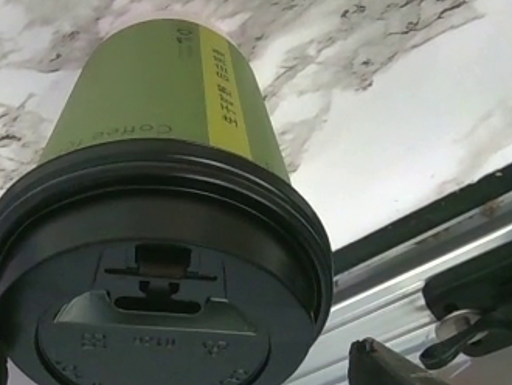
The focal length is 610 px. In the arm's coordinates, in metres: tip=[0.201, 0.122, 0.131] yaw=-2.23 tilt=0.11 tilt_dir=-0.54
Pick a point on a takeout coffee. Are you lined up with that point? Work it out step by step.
Takeout coffee: pixel (160, 267)
Going straight down, the gripper lands at: (177, 347)
Gap right in the image: about -0.002 m
Gap up in the image: about 0.032 m
Image right, in the arm's axes = (cos(yaw), sin(yaw)) = (cos(-2.23), sin(-2.23)) = (-0.612, -0.790)
Image up, in the arm's axes = (-sin(yaw), cos(yaw)) = (0.790, -0.612)
Move = gap right * image right + gap up * image up = -0.002 * (-0.612, -0.790) + 0.032 * (0.790, -0.612) = (0.027, -0.018) m
Goal = tip + move = (0.201, 0.122) + (0.027, -0.018) = (0.228, 0.104) m
Length of the move = sqrt(0.027^2 + (-0.018)^2) = 0.032 m
Lined up (within 0.02 m)? 0.032 >= 0.02, so no
